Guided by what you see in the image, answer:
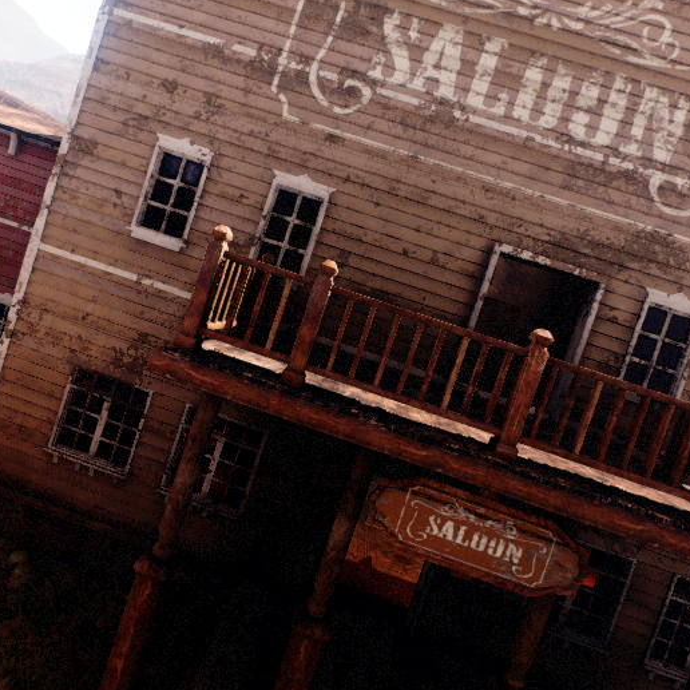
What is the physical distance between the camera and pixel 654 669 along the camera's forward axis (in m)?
6.99

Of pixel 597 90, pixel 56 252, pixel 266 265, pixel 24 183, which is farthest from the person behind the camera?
pixel 24 183

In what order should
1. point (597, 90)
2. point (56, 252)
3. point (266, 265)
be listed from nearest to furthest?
1. point (266, 265)
2. point (597, 90)
3. point (56, 252)

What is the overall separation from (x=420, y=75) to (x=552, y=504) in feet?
20.3

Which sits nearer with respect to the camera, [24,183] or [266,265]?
[266,265]

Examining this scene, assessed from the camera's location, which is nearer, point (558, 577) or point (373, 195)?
point (558, 577)

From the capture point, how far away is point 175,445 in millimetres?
7029

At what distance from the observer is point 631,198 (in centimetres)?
649

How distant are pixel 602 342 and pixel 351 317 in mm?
3875

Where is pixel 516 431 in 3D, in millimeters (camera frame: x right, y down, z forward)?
(1433, 709, 3680)

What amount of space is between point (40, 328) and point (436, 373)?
654 centimetres

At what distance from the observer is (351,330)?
681 cm

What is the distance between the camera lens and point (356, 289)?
675 cm

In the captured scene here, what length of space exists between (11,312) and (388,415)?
22.3ft

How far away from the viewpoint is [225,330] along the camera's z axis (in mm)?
3732

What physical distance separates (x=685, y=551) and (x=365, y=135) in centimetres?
621

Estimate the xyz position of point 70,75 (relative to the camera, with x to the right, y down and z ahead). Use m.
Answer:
(-50.83, -49.86, 74.47)

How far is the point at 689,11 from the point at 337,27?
17.4 feet

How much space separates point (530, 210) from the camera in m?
6.54

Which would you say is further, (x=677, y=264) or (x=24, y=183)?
(x=24, y=183)

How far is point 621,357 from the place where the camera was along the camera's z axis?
670cm

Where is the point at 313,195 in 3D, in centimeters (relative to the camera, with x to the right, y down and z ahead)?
(-50, -238, 664)

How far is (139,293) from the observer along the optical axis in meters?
6.88
